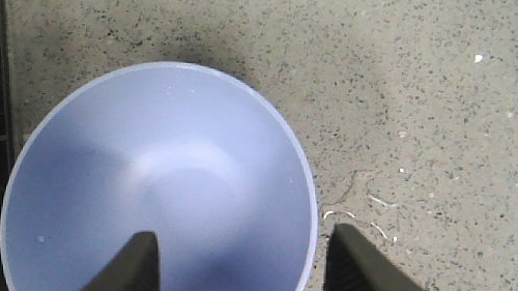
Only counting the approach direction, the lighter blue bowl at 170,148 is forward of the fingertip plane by 18.4 centimeters.
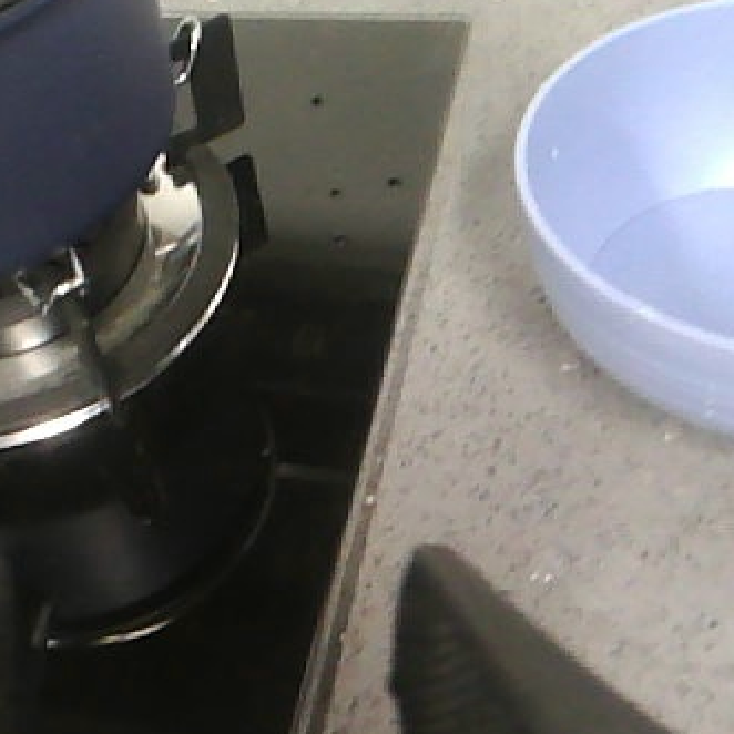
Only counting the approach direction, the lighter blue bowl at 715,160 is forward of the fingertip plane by 24.9 centimeters.
